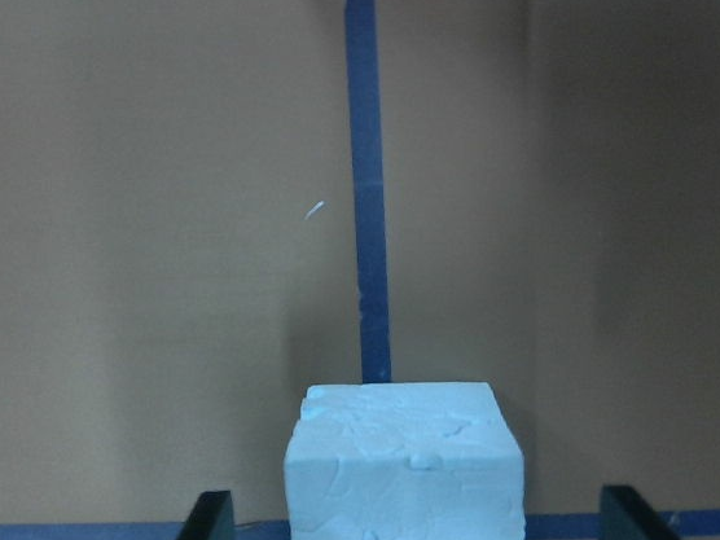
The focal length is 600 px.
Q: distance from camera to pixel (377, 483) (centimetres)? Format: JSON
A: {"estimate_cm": 14.5}
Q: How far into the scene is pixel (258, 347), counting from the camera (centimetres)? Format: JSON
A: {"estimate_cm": 20.3}
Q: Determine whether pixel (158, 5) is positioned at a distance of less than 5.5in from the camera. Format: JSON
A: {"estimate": false}
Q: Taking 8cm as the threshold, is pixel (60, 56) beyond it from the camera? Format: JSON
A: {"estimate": true}
